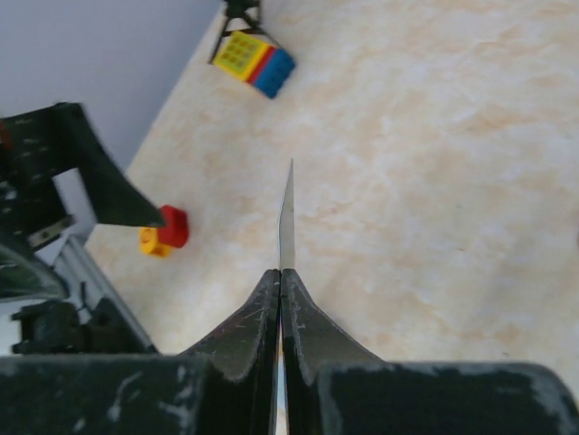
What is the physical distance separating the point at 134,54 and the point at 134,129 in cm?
13.9

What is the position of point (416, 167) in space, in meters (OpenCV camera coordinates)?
(0.137, -0.054, 0.443)

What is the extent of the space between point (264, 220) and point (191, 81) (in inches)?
13.87

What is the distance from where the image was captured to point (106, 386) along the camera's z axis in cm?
3.2

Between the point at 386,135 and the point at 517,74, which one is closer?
the point at 517,74

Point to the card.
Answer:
(287, 217)

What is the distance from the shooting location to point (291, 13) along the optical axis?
64.2cm

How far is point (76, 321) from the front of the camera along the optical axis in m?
0.55

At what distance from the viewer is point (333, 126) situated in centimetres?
52.5

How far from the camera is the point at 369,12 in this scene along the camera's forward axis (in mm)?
551

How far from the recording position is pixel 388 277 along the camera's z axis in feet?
1.39

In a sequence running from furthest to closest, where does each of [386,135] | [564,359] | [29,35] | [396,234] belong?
[29,35], [386,135], [396,234], [564,359]

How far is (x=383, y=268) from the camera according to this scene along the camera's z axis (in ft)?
1.41

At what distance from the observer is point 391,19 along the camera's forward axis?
0.53m

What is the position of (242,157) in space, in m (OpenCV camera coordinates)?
(-0.069, -0.087, 0.606)

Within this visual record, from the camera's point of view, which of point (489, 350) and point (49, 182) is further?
point (489, 350)

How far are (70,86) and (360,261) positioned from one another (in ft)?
1.94

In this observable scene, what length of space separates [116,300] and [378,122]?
1.616 ft
